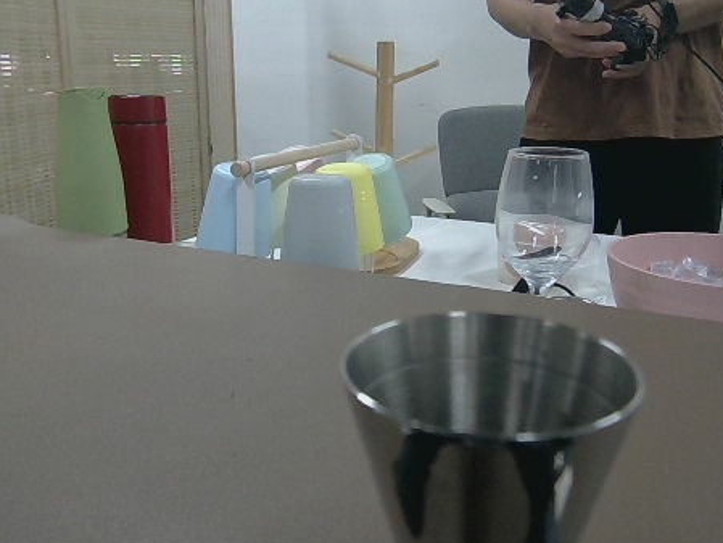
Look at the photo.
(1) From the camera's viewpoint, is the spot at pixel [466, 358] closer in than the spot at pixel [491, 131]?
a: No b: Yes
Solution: b: Yes
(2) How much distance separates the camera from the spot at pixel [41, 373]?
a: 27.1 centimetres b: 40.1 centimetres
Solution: b: 40.1 centimetres
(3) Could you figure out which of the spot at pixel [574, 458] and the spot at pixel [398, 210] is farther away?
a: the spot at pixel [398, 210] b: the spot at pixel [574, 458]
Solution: a: the spot at pixel [398, 210]
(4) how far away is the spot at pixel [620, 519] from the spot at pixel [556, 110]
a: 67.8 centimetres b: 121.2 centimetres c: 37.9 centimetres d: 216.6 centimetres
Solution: b: 121.2 centimetres
